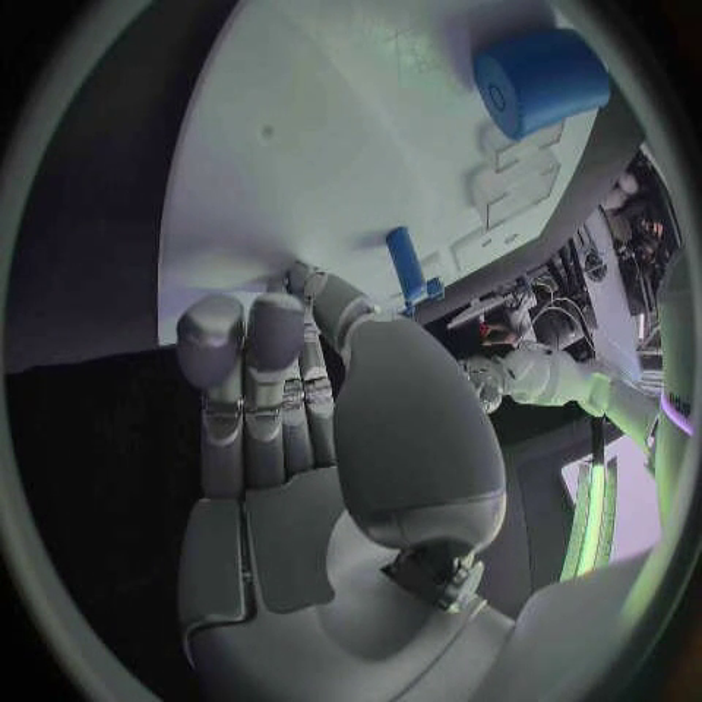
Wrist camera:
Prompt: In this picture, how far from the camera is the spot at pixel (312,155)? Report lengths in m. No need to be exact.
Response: Approx. 0.06 m

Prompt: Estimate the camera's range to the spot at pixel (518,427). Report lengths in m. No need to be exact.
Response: Approx. 2.13 m

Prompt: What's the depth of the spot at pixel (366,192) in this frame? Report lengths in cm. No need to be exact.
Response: Approx. 8 cm

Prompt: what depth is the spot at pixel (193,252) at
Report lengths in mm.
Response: Approx. 68 mm

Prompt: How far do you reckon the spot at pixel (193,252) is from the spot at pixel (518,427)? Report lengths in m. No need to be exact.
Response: Approx. 3.43 m

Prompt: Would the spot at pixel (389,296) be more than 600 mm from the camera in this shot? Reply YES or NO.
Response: NO

